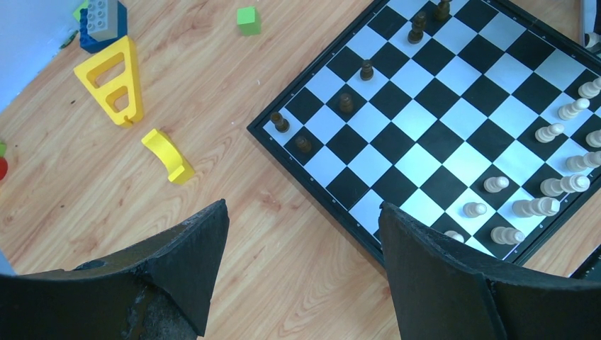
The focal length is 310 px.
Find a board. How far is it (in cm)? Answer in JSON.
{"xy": [453, 104], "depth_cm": 33.7}
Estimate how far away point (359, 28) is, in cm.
37.4
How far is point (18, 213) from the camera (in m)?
0.439
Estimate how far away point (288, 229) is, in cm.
36.7
